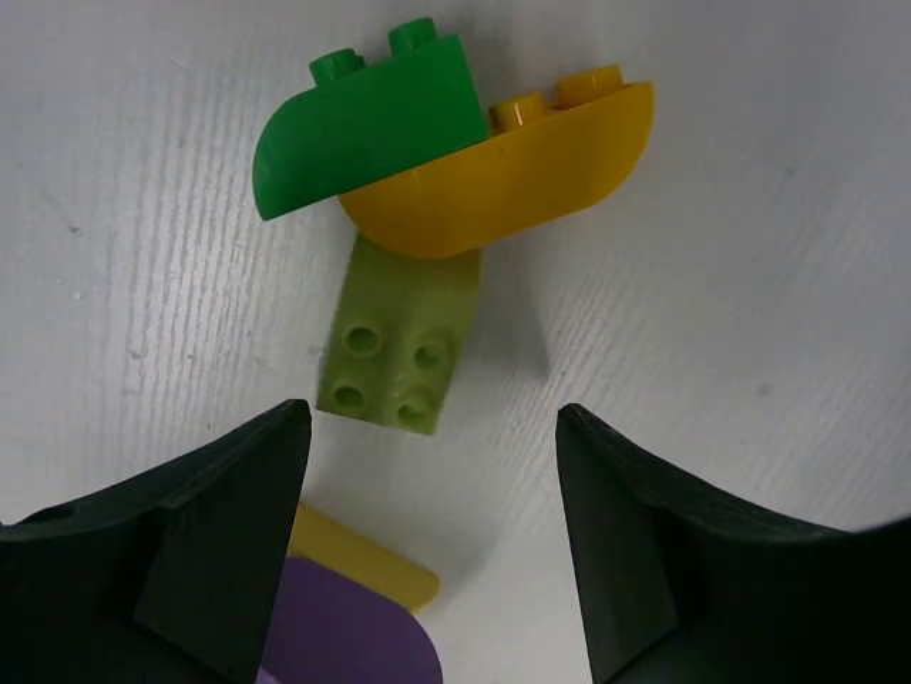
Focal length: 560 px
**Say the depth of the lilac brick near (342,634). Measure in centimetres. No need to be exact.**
Approx. 15 centimetres

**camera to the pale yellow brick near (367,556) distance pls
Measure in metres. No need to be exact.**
Approx. 0.18 metres

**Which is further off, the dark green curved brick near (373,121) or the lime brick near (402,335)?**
The lime brick

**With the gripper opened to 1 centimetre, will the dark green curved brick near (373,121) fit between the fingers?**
No

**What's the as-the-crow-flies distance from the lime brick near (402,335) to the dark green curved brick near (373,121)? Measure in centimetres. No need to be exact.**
Approx. 5 centimetres

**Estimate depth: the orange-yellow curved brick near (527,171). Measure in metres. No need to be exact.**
Approx. 0.11 metres

